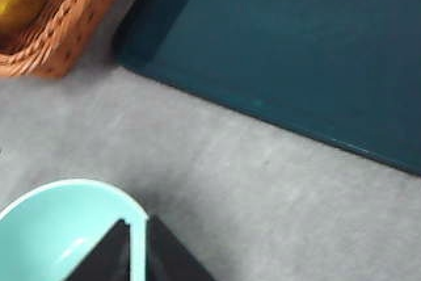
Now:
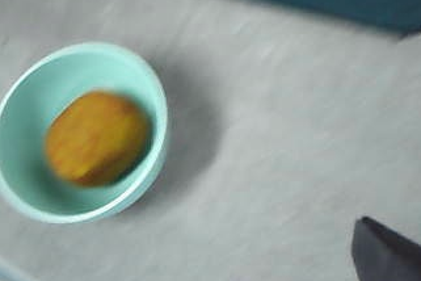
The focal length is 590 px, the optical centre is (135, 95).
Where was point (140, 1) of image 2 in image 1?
[151, 118]
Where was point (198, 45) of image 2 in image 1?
[214, 177]
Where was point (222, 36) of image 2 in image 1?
[242, 168]
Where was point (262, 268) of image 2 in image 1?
out of view
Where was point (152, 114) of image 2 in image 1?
hidden
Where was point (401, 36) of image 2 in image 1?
out of view
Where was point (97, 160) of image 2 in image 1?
out of view
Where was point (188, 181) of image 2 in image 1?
out of view
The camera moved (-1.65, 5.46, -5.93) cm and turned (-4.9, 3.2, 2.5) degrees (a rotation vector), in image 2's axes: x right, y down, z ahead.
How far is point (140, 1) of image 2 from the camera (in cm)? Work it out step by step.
Same point in image 1: (151, 118)
Lens distortion: small
Without the rotation = (151, 118) rotated by (4.9, -3.2, -2.5) degrees = (118, 68)
Disparity in y = 68 − 1 = 67 px
Pixels from centre = 68 − 95 = -27 px
Depth = (focal length × move down − pixels from centre × move ahead) ÷ disparity = (590 × 5.46 − (-27) × (-5.93)) ÷ 67 = (3221.4 − 160.11) ÷ 67 = 3061.29 ÷ 67 = 45.7 cm
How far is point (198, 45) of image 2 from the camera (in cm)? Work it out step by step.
Same point in image 1: (214, 177)
Lens distortion: small
Without the rotation = (214, 177) rotated by (4.9, -3.2, -2.5) degrees = (183, 123)
Disparity in y = 123 − 45 = 78 px
Pixels from centre = 123 − 95 = 28 px
Depth = (focal length × move down − pixels from centre × move ahead) ÷ disparity = (590 × 5.46 − 28 × (-5.93)) ÷ 78 = (3221.4 − (-166.04)) ÷ 78 = 3387.44 ÷ 78 = 43.4 cm
